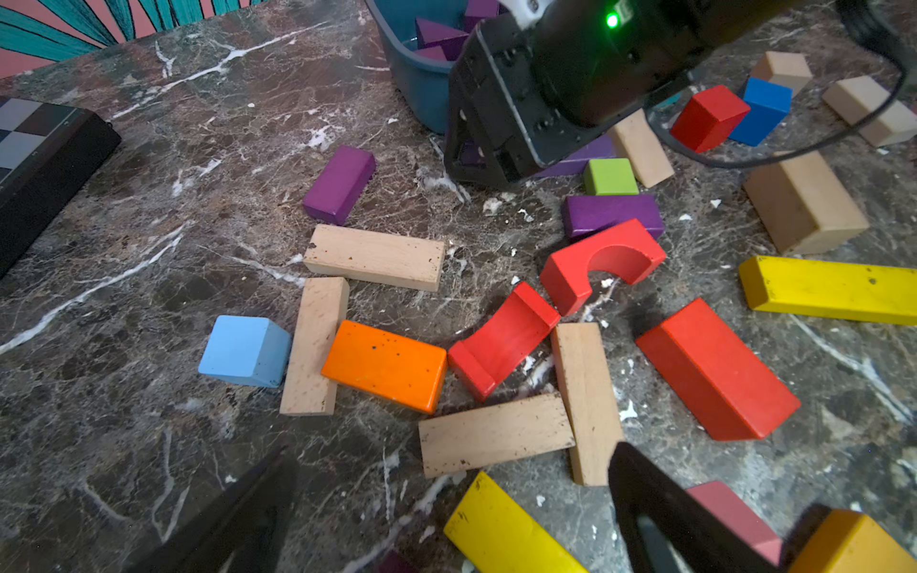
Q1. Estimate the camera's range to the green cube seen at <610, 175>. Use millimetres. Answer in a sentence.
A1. Looking through the camera, the green cube seen at <610, 175> is about 229 mm away.

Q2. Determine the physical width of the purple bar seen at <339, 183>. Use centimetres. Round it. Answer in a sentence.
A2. The estimated width of the purple bar seen at <339, 183> is 3 cm.

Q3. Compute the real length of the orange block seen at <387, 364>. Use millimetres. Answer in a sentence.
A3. From one end to the other, the orange block seen at <387, 364> is roughly 60 mm.

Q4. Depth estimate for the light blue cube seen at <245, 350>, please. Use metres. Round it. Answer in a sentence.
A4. From where the picture was taken, the light blue cube seen at <245, 350> is about 0.17 m away.

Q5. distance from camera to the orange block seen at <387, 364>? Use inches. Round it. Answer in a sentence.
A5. The depth of the orange block seen at <387, 364> is 6 in.

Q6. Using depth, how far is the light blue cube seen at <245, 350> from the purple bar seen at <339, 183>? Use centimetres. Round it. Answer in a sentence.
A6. distance from the light blue cube seen at <245, 350> to the purple bar seen at <339, 183> is roughly 12 cm

